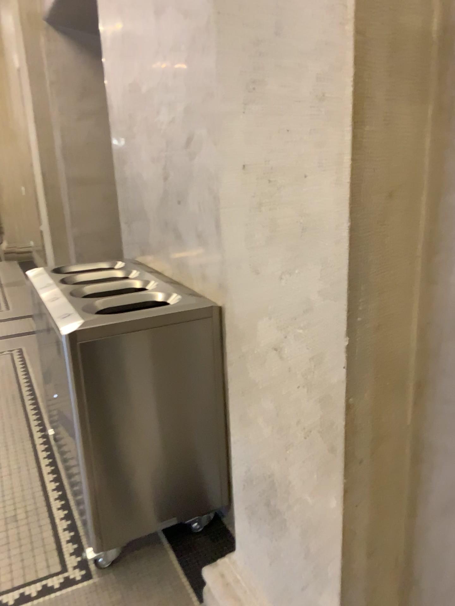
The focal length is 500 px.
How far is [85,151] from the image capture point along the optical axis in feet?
14.9

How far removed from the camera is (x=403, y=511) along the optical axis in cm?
115

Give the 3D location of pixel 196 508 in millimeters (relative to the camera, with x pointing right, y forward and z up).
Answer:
(-131, 2074, -859)

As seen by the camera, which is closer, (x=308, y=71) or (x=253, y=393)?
(x=308, y=71)

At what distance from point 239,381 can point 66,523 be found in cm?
133

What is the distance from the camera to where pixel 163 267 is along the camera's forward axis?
2.41 m

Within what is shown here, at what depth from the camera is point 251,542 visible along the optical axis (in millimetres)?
1540

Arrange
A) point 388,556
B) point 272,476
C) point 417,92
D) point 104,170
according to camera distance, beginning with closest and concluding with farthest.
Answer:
point 417,92 < point 388,556 < point 272,476 < point 104,170

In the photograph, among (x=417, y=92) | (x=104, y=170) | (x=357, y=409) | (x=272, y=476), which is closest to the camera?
(x=417, y=92)

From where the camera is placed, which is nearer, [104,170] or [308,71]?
[308,71]

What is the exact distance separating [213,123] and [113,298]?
2.94 ft

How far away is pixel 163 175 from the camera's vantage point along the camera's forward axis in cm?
222

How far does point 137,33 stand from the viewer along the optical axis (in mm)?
2244

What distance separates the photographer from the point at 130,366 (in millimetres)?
1789

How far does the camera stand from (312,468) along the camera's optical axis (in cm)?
114

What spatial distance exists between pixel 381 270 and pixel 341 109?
1.01ft

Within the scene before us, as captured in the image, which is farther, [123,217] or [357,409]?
[123,217]

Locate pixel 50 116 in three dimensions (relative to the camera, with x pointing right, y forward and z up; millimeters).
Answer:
(-1607, 4516, 1667)

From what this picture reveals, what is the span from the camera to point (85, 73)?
171 inches

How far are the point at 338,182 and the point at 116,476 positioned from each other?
143 centimetres

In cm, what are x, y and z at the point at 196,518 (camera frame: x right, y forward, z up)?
(-13, 212, -92)

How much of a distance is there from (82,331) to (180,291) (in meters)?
0.66

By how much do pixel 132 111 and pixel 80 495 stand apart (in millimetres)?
1871
